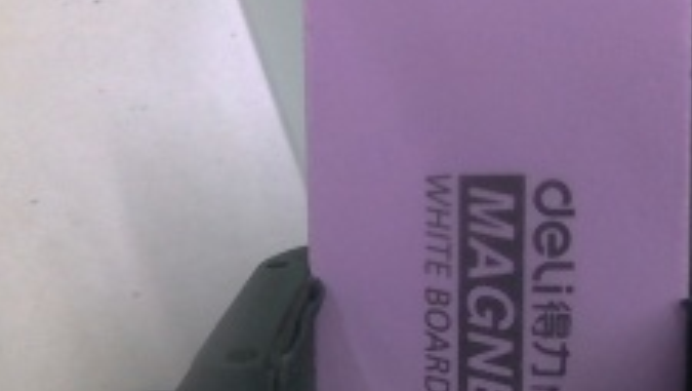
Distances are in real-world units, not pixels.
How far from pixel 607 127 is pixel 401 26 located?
0.092ft

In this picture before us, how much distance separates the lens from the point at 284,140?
181mm

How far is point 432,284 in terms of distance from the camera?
8.0cm

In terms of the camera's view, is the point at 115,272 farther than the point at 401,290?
Yes

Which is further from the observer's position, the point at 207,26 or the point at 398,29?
the point at 207,26

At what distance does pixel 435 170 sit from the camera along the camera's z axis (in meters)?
0.081

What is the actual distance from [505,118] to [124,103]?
123mm

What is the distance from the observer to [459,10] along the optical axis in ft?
0.267

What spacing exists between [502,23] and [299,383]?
48 mm

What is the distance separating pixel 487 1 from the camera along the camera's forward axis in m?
0.080

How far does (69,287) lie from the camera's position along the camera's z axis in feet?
0.492

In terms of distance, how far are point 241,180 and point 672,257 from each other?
0.387 feet

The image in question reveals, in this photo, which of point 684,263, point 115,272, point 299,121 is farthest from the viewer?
point 299,121

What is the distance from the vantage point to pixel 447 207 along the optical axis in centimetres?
8.0

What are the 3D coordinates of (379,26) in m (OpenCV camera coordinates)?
(0.005, -0.021, 0.085)

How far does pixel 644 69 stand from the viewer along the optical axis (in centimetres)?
7.4

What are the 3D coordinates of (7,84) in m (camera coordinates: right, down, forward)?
(-0.079, -0.026, 0.171)

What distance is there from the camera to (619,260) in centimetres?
7.4

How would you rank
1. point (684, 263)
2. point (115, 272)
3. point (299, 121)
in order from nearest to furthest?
point (684, 263)
point (115, 272)
point (299, 121)

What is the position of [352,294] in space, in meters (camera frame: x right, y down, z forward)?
(0.001, 0.013, 0.085)

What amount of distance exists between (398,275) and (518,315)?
0.051ft

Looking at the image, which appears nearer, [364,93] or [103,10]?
[364,93]
